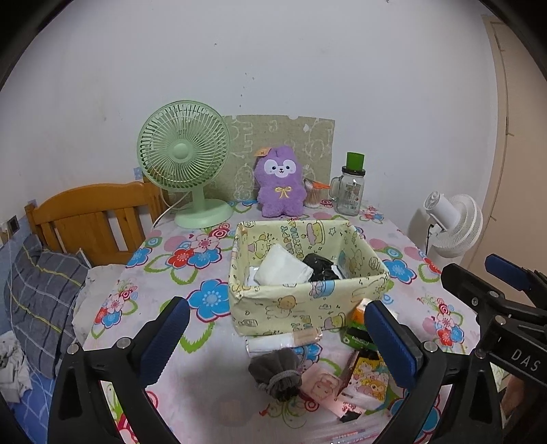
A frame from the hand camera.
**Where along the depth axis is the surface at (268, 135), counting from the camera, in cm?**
60.5 centimetres.

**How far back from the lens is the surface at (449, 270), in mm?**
106 millimetres.

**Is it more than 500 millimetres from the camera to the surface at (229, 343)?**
No.

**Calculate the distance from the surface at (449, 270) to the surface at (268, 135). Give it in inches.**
24.5 inches.

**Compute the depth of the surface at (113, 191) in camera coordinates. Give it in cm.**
57.8 centimetres.

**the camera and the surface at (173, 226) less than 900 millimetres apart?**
Yes.

